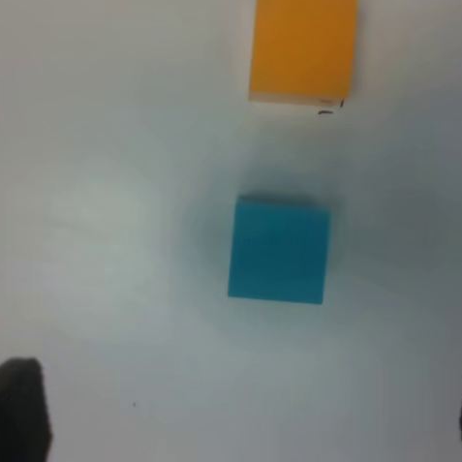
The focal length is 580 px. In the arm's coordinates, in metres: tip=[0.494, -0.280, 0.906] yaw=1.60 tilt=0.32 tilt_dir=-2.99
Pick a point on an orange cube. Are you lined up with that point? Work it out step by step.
Orange cube: at (303, 46)
Going straight down, the gripper lands at: (248, 285)
Gap right in the image ≈ 0.022 m
Gap up in the image ≈ 0.095 m
Image right, in the arm's axes = (cos(yaw), sin(yaw)) = (cos(1.60), sin(1.60)) = (-0.029, 1.000)
Image up, in the arm's axes = (-sin(yaw), cos(yaw)) = (-1.000, -0.029)
Move = gap right × image right + gap up × image up = 0.022 × (-0.029, 1.000) + 0.095 × (-1.000, -0.029) = (-0.096, 0.019) m
New position = tip + move = (0.494, -0.280) + (-0.096, 0.019) = (0.398, -0.261) m
Distance to move = √((-0.096)² + 0.019²) = 0.098 m
Lined up (within 0.02 m)? 0.098 ≥ 0.02, so no
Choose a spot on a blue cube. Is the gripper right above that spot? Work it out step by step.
Blue cube: at (279, 249)
Going straight down, the gripper lands at: (248, 285)
Gap right in the image ≈ 0.013 m
Gap up in the image ≈ 0.016 m
Image right, in the arm's axes = (cos(yaw), sin(yaw)) = (cos(1.60), sin(1.60)) = (-0.029, 1.000)
Image up, in the arm's axes = (-sin(yaw), cos(yaw)) = (-1.000, -0.029)
Move = gap right × image right + gap up × image up = 0.013 × (-0.029, 1.000) + 0.016 × (-1.000, -0.029) = (-0.016, 0.013) m
New position = tip + move = (0.494, -0.280) + (-0.016, 0.013) = (0.478, -0.267) m
Distance to move = √((-0.016)² + 0.013²) = 0.021 m
Lined up (within 0.02 m)? 0.021 ≥ 0.02, so no
